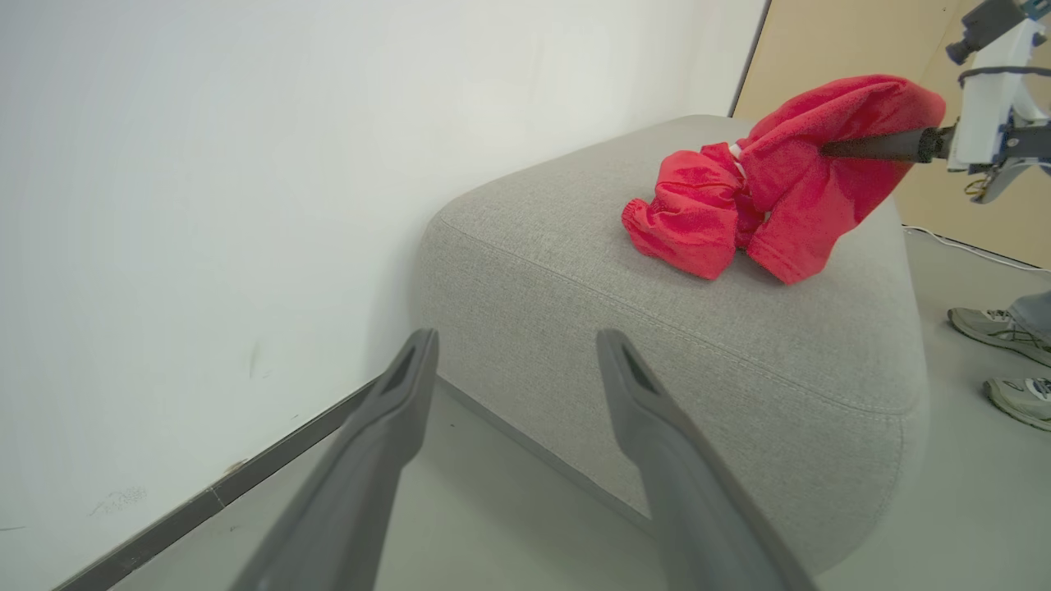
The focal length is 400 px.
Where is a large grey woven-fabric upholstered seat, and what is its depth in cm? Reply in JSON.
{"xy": [698, 344], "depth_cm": 32.3}
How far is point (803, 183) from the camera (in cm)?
31.5
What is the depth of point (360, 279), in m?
0.497
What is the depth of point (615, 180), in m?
0.508
